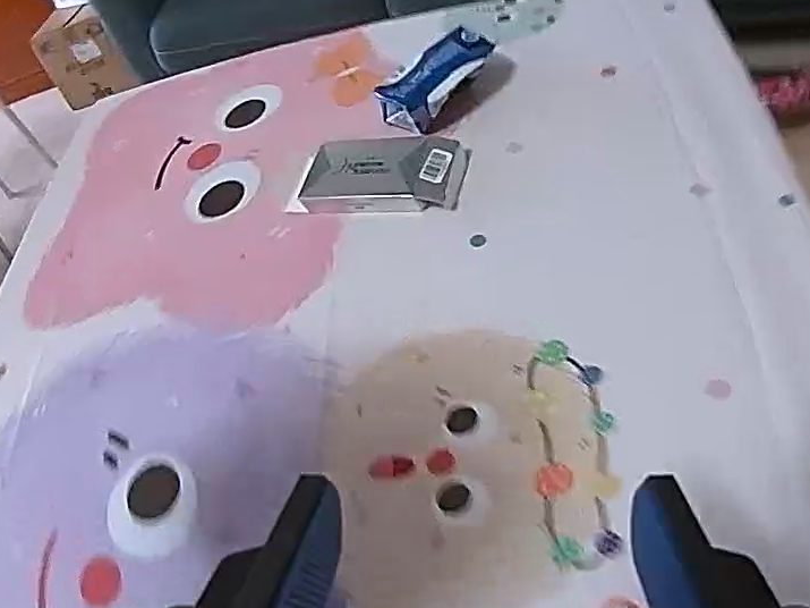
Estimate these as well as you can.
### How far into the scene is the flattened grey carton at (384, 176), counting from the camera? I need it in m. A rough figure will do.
0.46 m

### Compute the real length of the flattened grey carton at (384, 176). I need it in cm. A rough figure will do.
11 cm

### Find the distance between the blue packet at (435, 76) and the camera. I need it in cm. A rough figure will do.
49 cm

